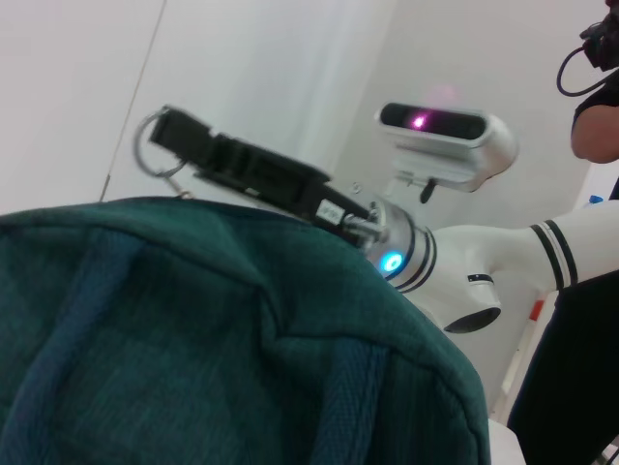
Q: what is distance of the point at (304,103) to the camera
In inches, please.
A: I'd say 46.0 in.
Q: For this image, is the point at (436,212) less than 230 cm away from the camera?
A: yes
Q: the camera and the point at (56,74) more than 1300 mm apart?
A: no
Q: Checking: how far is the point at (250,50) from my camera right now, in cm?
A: The camera is 88.6 cm from the point at (250,50).
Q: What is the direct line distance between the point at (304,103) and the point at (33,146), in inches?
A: Roughly 26.8 in in a straight line.
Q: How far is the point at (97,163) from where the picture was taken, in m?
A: Close to 0.664 m.
